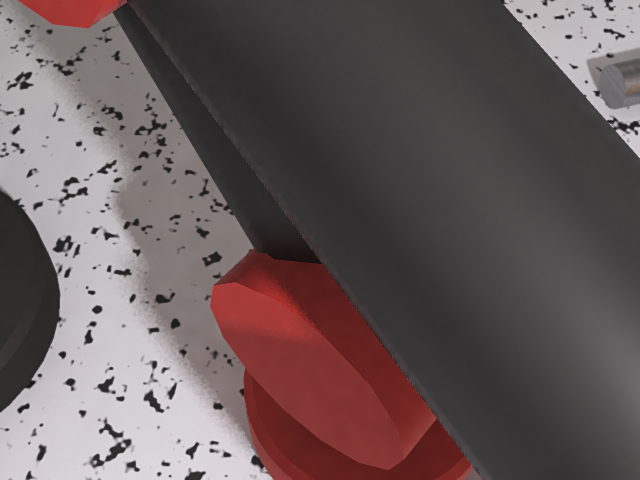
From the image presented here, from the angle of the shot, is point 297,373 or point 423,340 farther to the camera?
point 297,373

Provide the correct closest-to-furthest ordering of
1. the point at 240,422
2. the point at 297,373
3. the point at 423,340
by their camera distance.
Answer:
1. the point at 423,340
2. the point at 297,373
3. the point at 240,422

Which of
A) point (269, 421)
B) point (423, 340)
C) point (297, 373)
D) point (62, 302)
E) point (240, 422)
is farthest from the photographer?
point (62, 302)

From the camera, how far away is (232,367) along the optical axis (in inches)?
14.97

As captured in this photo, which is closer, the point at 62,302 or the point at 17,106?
the point at 62,302

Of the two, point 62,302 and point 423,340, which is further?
point 62,302

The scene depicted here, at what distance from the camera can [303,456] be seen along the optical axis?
32.1cm

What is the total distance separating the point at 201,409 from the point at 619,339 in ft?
0.876

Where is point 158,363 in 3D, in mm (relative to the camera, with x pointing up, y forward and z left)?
(-59, 381, 77)

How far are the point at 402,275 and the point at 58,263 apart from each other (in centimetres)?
30.6

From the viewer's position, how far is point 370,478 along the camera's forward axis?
0.316 metres

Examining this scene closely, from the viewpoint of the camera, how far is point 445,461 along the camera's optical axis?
321 mm

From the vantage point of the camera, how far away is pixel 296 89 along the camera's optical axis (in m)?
0.150

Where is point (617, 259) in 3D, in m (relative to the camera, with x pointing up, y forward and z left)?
(-0.003, 0.133, -0.050)

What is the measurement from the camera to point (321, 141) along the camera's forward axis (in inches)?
5.85

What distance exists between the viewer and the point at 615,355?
0.130m

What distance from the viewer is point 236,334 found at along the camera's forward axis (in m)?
0.277

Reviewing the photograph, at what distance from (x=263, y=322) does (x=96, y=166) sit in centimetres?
23.4

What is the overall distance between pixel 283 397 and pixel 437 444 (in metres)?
0.075

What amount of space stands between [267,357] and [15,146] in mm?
258

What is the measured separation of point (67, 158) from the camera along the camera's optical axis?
45.1 centimetres

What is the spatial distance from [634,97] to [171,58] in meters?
0.355

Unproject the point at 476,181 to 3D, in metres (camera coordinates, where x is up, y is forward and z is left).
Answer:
(0.010, 0.138, -0.027)
